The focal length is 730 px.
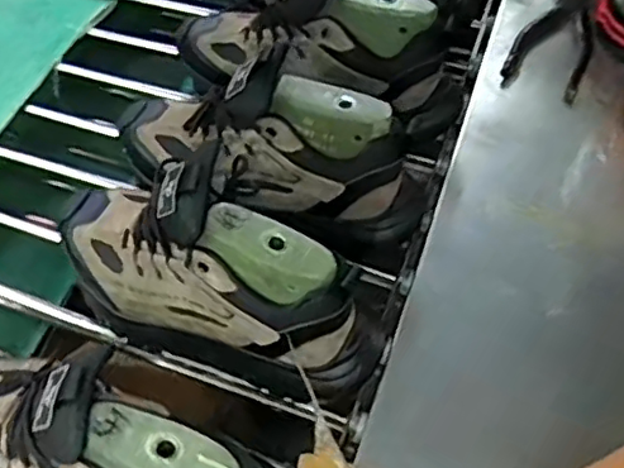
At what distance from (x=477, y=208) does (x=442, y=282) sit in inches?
3.19

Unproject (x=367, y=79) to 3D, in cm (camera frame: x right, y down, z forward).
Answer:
(5.1, -14.7, 69.7)

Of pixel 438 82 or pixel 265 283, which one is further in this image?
pixel 438 82

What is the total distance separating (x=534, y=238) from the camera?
0.656 m

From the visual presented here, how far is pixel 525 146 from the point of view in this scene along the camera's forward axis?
2.337ft

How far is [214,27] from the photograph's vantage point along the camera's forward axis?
2.502 ft

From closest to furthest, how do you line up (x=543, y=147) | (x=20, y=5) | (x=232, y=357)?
(x=232, y=357) → (x=543, y=147) → (x=20, y=5)

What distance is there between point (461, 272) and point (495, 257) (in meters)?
0.033

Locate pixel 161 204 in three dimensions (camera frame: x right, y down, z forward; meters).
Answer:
(-0.117, -0.023, 0.552)

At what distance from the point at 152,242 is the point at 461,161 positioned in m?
0.300

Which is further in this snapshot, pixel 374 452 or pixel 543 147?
pixel 543 147

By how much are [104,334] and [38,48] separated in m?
0.416

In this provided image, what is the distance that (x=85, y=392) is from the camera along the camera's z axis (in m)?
0.434

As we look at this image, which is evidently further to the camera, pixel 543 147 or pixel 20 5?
pixel 20 5

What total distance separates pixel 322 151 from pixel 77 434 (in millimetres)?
306

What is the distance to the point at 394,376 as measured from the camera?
23.25 inches

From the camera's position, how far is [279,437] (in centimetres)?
91.3

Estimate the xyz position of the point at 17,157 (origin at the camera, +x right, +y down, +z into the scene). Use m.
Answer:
(-0.333, -0.086, 0.788)

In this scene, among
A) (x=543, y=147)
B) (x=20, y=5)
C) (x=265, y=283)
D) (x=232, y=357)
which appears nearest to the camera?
(x=265, y=283)

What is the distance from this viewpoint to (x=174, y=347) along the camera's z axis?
24.76 inches

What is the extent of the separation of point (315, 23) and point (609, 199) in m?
0.316

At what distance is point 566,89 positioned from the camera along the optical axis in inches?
30.05

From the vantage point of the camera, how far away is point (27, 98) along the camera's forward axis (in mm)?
833
